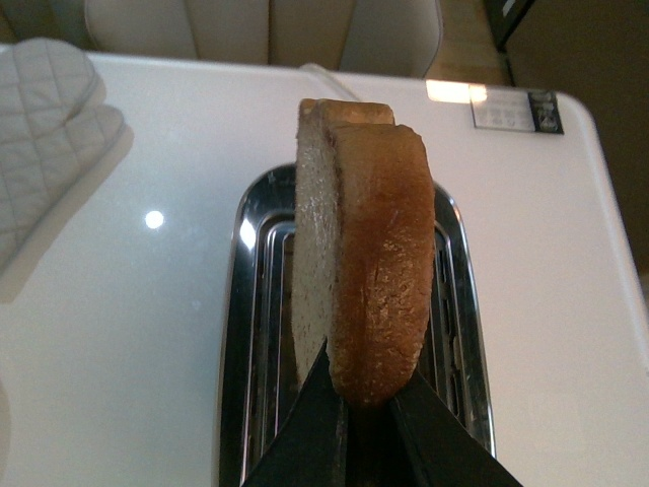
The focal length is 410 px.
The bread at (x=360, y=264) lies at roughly 2.7 inches from the camera.
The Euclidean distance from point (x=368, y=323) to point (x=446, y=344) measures 7.4 inches.
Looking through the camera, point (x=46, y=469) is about 13.7 inches away.
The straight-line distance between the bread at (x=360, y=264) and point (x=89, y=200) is 17.8 inches.
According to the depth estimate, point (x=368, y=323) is 2.7 inches from the camera.
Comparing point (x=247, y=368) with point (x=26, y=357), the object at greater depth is point (x=26, y=357).
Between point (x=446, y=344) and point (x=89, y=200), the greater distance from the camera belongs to point (x=89, y=200).
